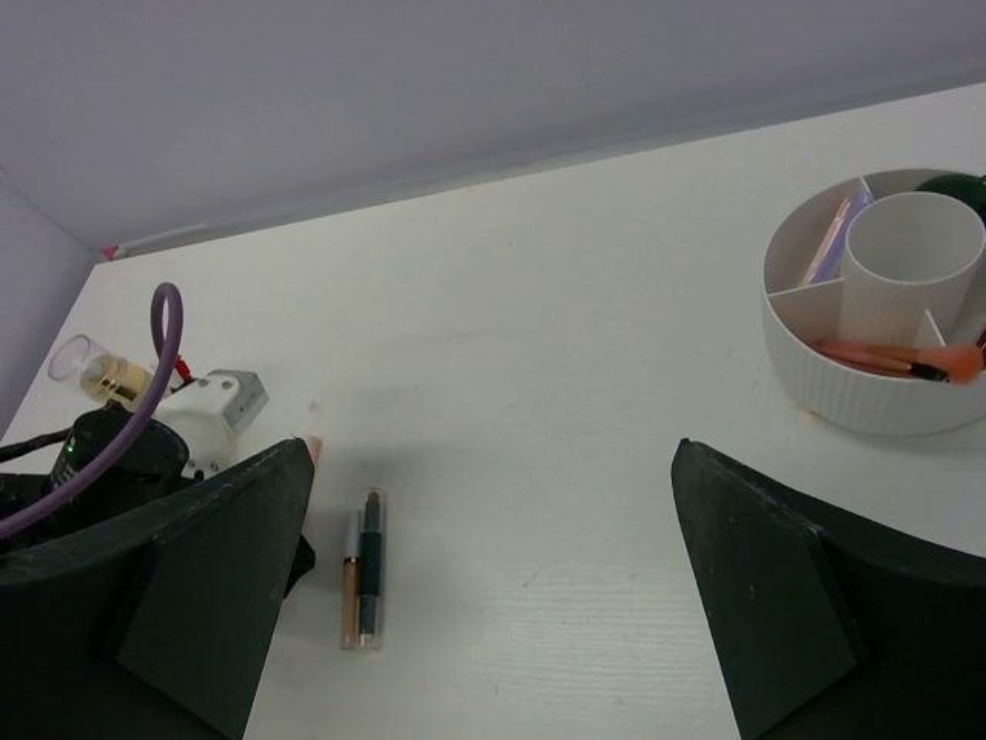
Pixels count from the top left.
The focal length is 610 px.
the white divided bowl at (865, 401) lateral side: right
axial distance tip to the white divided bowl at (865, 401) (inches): 4.9
